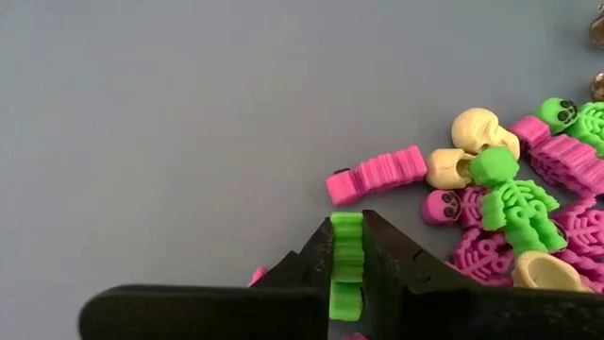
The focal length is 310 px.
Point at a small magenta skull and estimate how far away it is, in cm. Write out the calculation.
Location: (441, 207)
Opposite edges: (440, 190), (440, 224)
Apparent span = 224 − 190 = 34 px
Real span ≈ 1.1 cm
Distance from the camera = focal length × real span / apparent span = 310 × 1.1 / 34 = 10.0 cm
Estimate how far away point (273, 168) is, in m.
0.121
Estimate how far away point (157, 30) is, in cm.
14.8
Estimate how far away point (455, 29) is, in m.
0.133
